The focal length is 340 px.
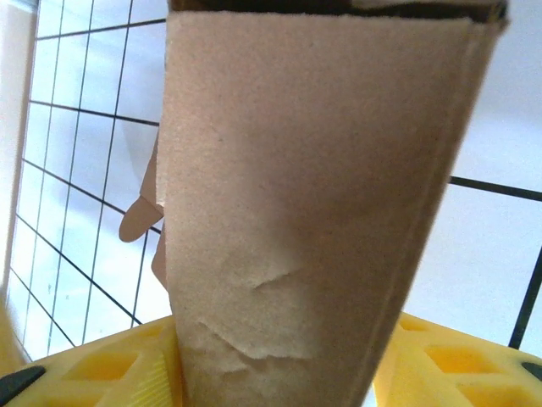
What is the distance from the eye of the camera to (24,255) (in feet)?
1.844

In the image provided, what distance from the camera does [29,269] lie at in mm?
546

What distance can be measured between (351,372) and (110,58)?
0.436 metres

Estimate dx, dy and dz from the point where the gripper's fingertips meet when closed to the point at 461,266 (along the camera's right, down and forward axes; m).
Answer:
(0.093, -0.005, 0.072)

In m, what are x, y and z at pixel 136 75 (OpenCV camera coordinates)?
(-0.142, -0.139, 0.353)

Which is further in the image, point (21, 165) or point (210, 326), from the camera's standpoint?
point (21, 165)

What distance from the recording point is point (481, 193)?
0.161 meters

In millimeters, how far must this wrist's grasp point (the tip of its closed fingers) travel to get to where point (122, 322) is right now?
328

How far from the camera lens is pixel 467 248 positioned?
6.46 inches

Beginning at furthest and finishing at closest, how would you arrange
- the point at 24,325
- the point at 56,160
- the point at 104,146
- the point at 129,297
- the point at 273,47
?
the point at 24,325, the point at 56,160, the point at 104,146, the point at 129,297, the point at 273,47

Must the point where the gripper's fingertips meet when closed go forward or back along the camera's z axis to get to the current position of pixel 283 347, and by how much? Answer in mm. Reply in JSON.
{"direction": "back", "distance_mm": 27}

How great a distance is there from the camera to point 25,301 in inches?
21.83

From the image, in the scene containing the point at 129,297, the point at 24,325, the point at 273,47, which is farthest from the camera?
the point at 24,325

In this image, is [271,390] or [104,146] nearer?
[271,390]

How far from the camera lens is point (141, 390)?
6.0 centimetres

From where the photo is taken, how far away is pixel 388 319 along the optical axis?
0.200 ft

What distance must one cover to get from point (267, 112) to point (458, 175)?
0.488 feet

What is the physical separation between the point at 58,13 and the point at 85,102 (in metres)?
0.180

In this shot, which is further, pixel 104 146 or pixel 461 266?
pixel 104 146

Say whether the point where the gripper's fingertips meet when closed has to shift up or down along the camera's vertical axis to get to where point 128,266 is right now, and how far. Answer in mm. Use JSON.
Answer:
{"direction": "down", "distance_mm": 29}

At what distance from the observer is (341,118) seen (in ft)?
0.163

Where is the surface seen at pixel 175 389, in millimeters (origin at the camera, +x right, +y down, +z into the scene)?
(-23, 43, 79)

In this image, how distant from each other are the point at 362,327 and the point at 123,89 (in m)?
0.389

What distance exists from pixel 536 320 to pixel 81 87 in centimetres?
51.2

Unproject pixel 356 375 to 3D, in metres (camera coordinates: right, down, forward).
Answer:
(0.017, 0.033, 0.066)

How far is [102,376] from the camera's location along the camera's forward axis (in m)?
0.072
